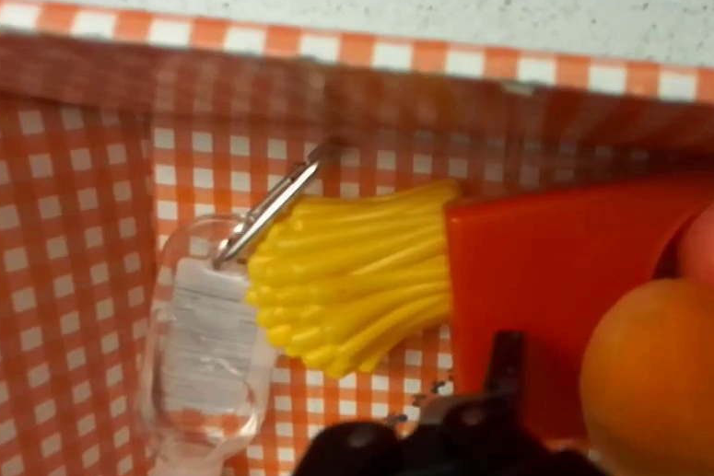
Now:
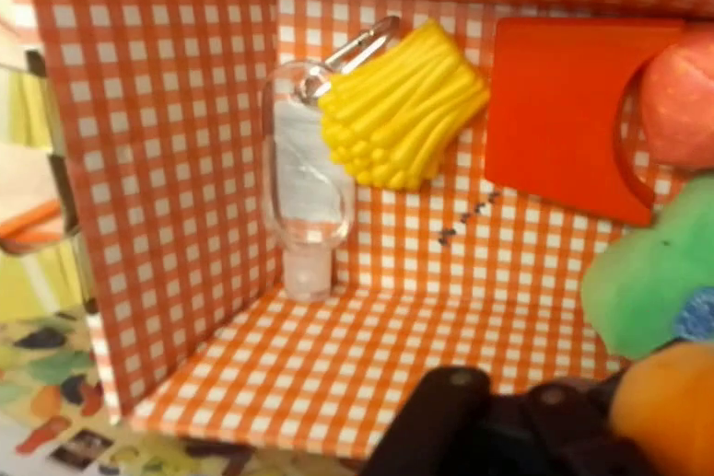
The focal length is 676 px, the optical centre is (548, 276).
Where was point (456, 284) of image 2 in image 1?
out of view
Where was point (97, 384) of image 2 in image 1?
out of view
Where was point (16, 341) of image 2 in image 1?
out of view
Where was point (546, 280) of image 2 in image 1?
hidden
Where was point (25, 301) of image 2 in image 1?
out of view
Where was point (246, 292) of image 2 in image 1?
out of view
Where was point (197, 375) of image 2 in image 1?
out of view
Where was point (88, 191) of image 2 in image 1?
out of view
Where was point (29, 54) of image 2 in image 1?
out of view
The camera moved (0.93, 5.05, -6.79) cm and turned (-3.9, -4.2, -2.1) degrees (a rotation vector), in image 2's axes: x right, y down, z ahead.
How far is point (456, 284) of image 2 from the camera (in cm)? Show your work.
In image 1: out of view, so can't triangulate
Depth ≈ 31.6 cm
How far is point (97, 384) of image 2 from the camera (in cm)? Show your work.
In image 1: out of view, so can't triangulate
Depth ≈ 27.5 cm
